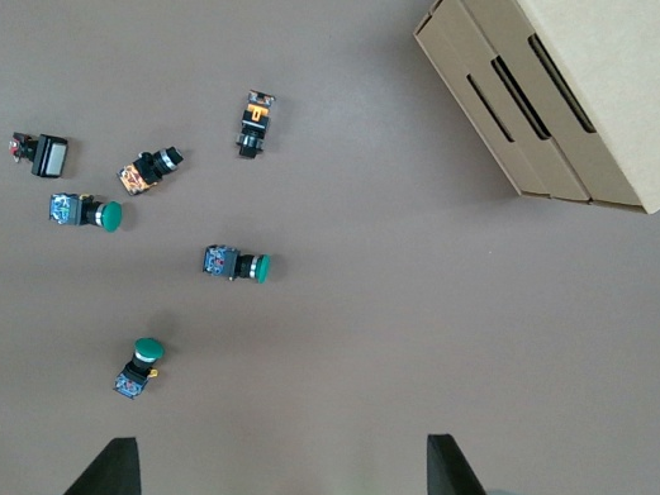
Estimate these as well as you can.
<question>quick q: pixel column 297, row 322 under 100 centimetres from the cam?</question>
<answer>yep</answer>
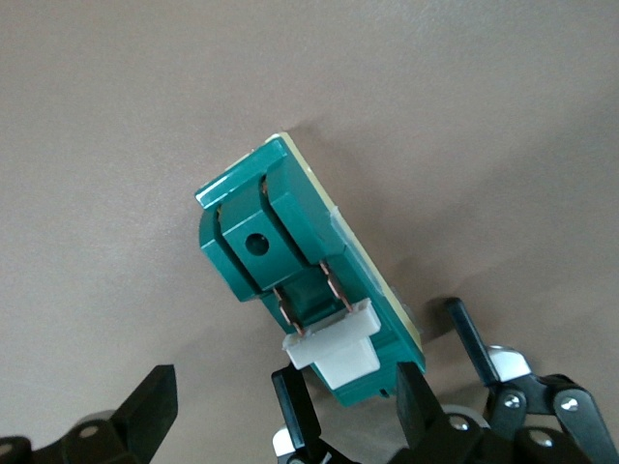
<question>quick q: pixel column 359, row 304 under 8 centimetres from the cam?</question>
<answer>nope</answer>
